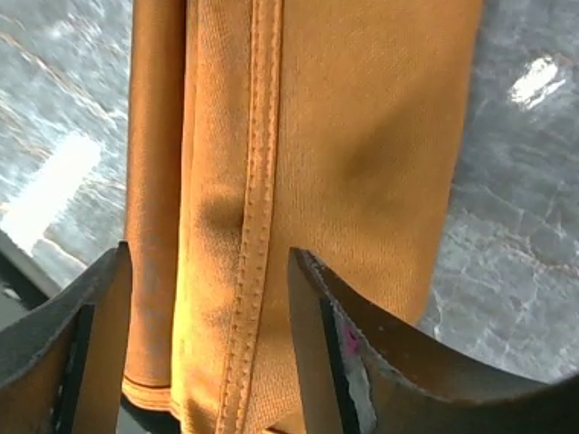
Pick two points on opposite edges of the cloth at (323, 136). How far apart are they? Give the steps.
Real size ≈ 9.0 cm
Endpoints: (130, 127), (457, 143)
Size in the image = √((457 - 130)² + (143 - 127)²) = 327 px
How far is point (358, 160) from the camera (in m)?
0.152
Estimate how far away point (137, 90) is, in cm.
17.0
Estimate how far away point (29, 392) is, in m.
0.069
